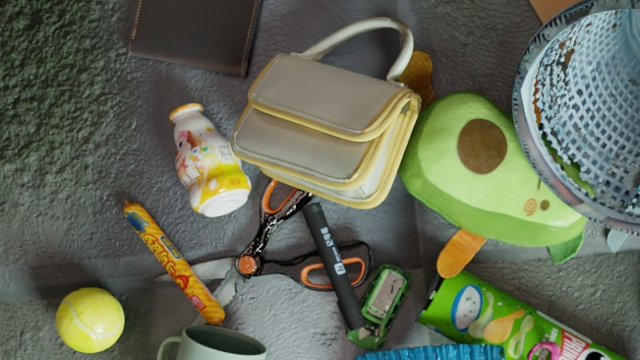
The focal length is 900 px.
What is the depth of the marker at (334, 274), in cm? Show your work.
Edges: (309, 202), (357, 328)
Real size across the line of sight: about 13.3 cm
Apparent size = sqrt((357 - 309)^2 + (328 - 202)^2) = 135 px
Depth = focal length * real size / apparent size = 900 * 13.3 / 135 = 88.7 cm
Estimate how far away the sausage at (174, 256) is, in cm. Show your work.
Edges: (126, 201), (221, 323)
Real size across the line of sight: about 15.6 cm
Apparent size = sqrt((221 - 126)^2 + (323 - 201)^2) = 155 px
Depth = focal length * real size / apparent size = 900 * 15.6 / 155 = 90.6 cm
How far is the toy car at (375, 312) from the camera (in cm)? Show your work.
Edges: (398, 266), (360, 347)
Real size across the line of sight: about 9.0 cm
Apparent size = sqrt((398 - 360)^2 + (347 - 266)^2) = 89 px
Depth = focal length * real size / apparent size = 900 * 9.0 / 89 = 91.0 cm
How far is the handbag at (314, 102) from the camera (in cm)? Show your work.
Edges: (387, 17), (320, 197)
Real size across the line of sight: about 18.1 cm
Apparent size = sqrt((387 - 320)^2 + (197 - 17)^2) = 192 px
Depth = focal length * real size / apparent size = 900 * 18.1 / 192 = 84.8 cm
